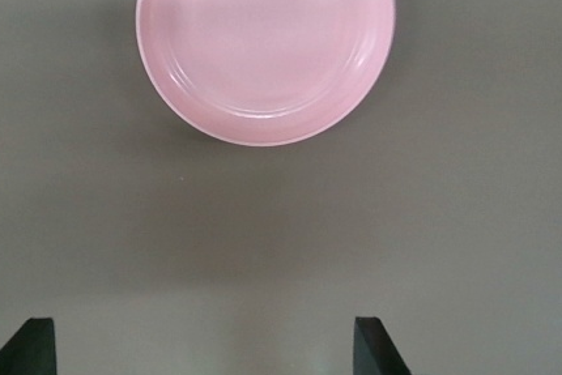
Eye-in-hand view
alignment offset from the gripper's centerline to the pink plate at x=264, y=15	right: 3.1cm / up: 13.8cm
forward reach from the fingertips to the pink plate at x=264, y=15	25.3cm
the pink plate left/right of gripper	right
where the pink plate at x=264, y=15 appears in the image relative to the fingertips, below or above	above
